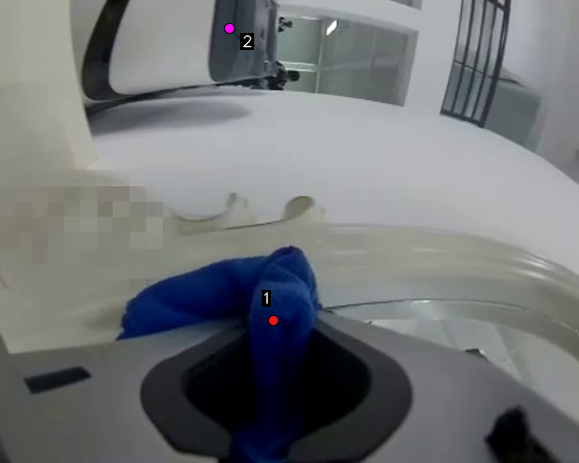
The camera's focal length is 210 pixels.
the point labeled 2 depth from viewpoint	31.6 centimetres
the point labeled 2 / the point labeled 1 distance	53.2 centimetres
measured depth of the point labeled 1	6.8 centimetres
